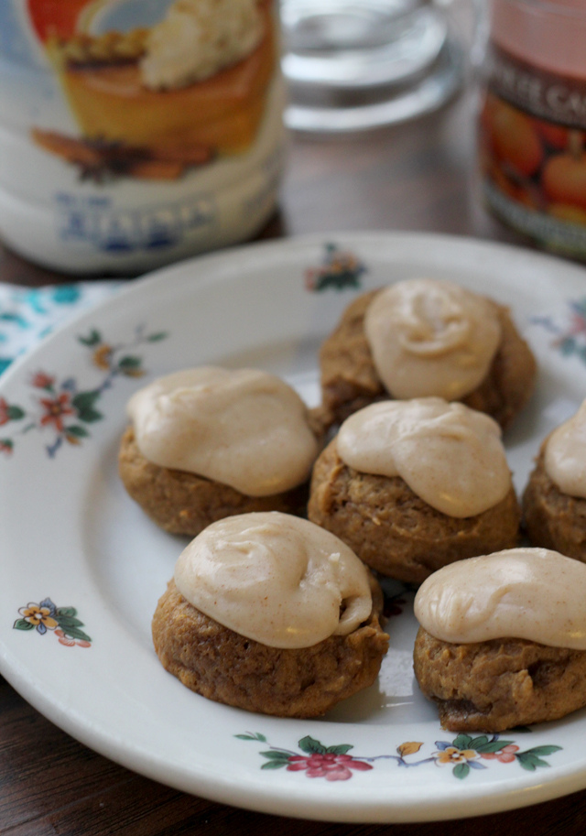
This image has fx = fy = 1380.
End to end, the swirl of frosting at (x=276, y=579) spans about 0.043 meters.
A gripper closing on the frosted cookie at (x=271, y=616) needs an opening of about 0.050 meters.
The frosted cookie at (x=271, y=616) appears at a camera distance of 0.295 meters.
